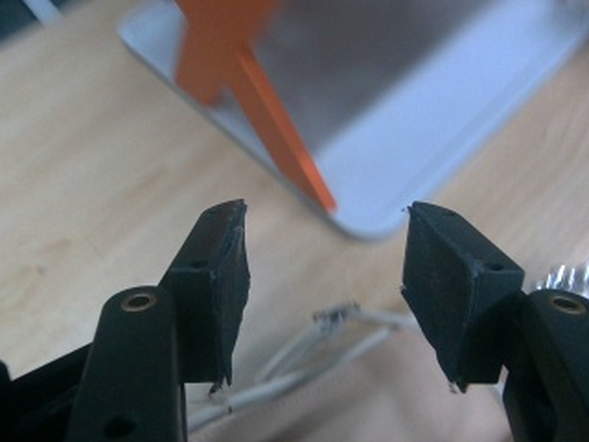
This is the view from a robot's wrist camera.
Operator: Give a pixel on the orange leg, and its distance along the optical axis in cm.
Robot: 269,111, 18.3 cm
